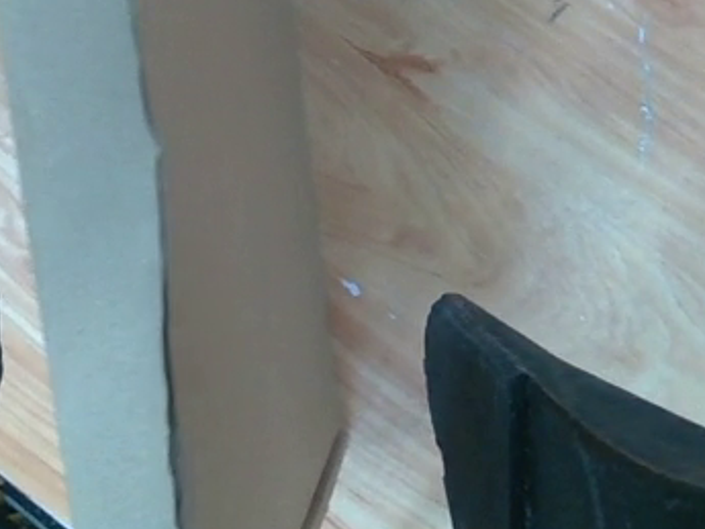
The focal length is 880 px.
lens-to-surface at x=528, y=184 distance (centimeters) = 27.0
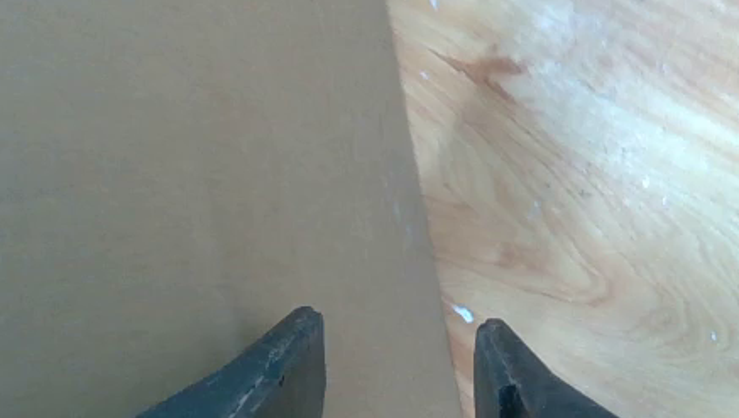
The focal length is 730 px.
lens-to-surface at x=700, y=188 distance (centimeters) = 17.9
